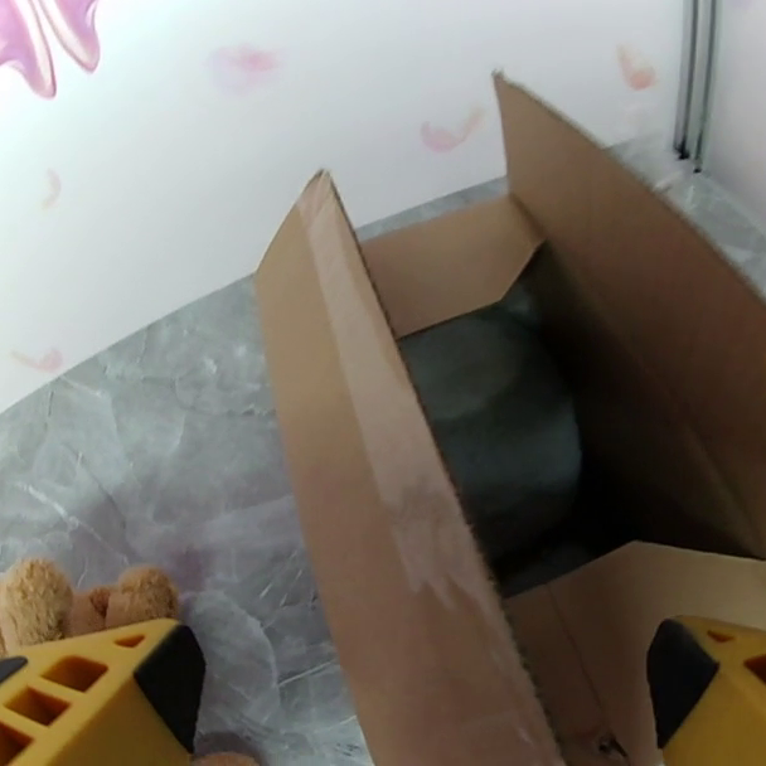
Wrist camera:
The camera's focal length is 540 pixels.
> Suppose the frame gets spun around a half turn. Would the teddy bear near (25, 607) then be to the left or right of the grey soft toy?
Right.
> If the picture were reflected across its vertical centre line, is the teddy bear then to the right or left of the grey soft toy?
Right.
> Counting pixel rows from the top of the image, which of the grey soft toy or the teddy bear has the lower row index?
The grey soft toy.
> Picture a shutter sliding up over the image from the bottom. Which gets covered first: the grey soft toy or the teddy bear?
The teddy bear.
